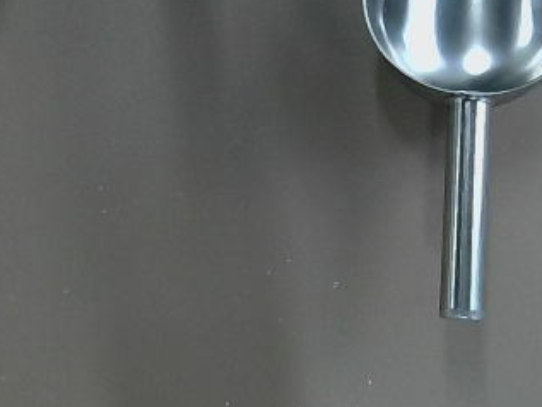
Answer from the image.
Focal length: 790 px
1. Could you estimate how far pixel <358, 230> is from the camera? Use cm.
Roughly 38.0 cm
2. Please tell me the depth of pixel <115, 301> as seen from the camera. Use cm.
Roughly 39.5 cm
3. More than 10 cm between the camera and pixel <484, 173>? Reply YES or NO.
YES
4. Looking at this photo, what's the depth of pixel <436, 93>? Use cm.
Roughly 33.5 cm
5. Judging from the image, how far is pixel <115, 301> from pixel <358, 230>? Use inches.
Roughly 4.9 in
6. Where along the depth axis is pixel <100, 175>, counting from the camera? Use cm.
Roughly 39.9 cm
